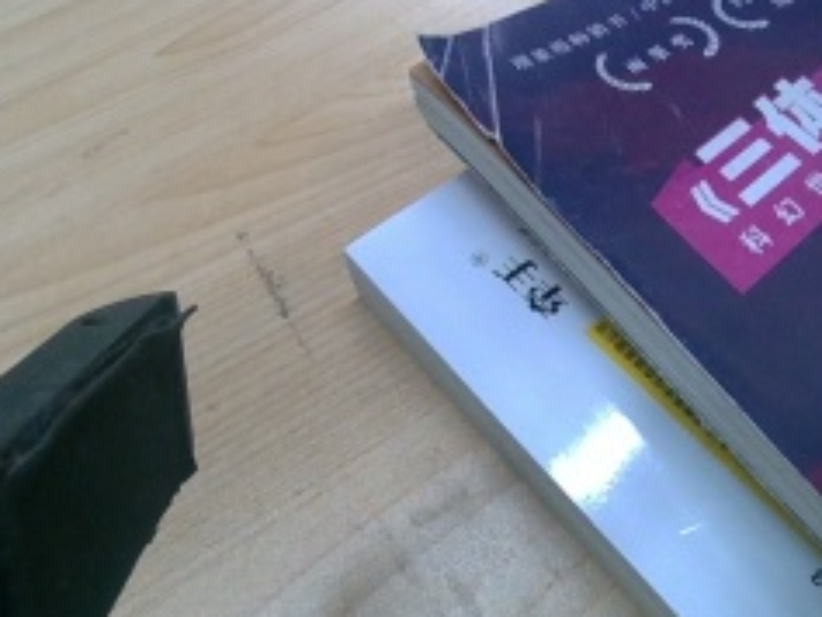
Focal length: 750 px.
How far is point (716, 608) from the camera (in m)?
0.116
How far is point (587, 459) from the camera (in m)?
0.131
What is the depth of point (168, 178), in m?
0.201
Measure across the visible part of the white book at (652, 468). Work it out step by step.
Actual span: about 2.8 cm
Edge pixels: (581, 536), (697, 427)
Span in the image = sqrt((697 - 581)^2 + (536 - 427)^2) = 159 px
